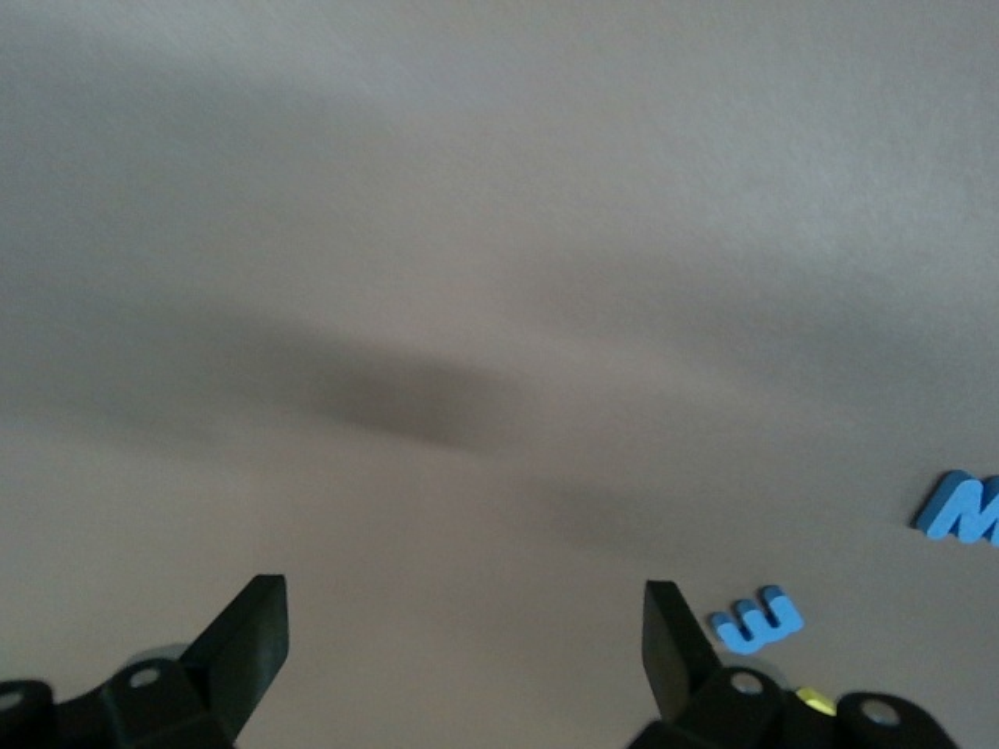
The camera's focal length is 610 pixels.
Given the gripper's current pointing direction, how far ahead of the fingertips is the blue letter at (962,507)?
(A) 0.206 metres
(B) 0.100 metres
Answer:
(B)
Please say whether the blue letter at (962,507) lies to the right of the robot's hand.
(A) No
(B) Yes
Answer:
(B)
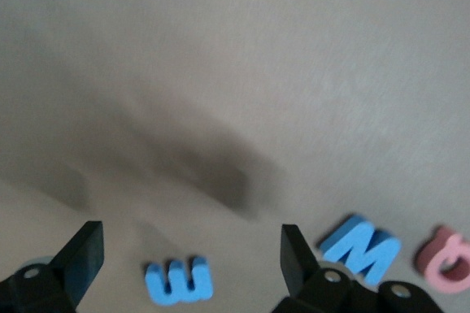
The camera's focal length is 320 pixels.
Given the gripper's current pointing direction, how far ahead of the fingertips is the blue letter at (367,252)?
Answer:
0.009 metres
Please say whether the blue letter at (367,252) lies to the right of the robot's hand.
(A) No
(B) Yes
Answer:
(B)
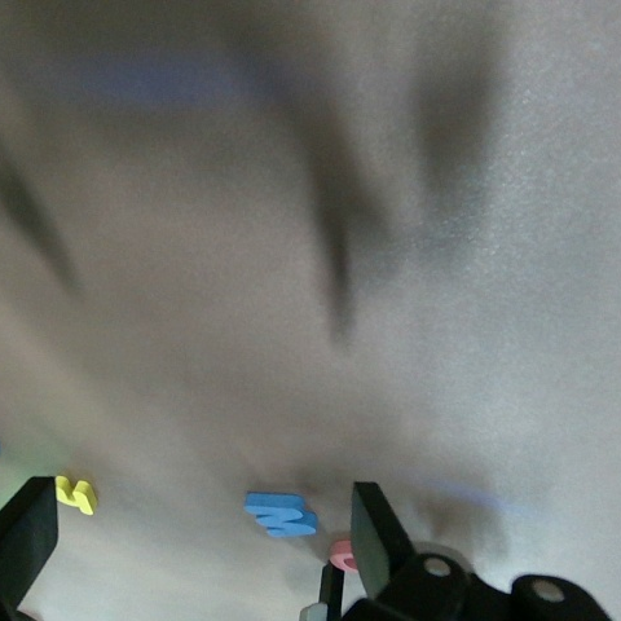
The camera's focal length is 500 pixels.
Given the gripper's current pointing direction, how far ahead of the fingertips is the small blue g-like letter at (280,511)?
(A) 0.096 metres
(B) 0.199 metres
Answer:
(A)
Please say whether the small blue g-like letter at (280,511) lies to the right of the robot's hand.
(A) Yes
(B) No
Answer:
(A)
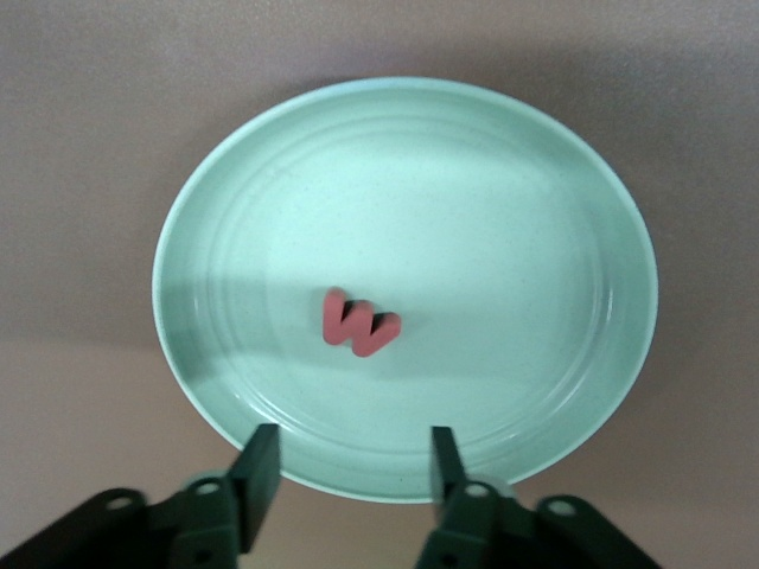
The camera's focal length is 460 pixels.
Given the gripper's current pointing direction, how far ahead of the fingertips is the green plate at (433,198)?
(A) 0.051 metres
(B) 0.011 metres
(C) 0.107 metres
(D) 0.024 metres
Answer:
(D)
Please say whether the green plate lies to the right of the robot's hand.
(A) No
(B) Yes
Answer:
(B)
